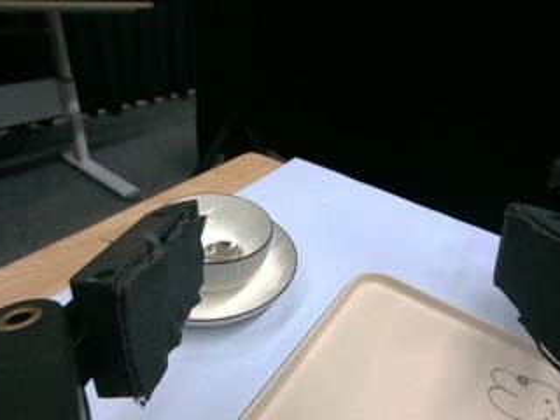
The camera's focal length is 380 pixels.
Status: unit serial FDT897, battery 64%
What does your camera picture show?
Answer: It shows a white bowl on a plate and a beige tray on a white-covered table, seen between my dark gripper fingers.
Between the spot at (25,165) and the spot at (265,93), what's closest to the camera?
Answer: The spot at (265,93) is nearer.
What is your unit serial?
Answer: My unit serial is FDT897.
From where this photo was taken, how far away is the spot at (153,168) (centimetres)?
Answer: Approximately 191 centimeters.
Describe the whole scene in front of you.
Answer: A wooden table partly covered by a white sheet holds a white bowl sitting on a plate, with a beige tray nearby that has a cartoon animal drawn on it. My two dark, cloth-wrapped gripper fingers show at the left and right edges. Behind the table there is a black backdrop, with a grey floor and the leg of another desk at the upper left.
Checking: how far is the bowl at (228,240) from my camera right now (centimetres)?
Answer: Roughly 42 centimeters.
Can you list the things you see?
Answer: I see a white bowl with a dark rim, a matching plate under it, a beige tray with a line drawing on it, a table with a white covering, a desk leg in the background and my own dark gripper fingers.
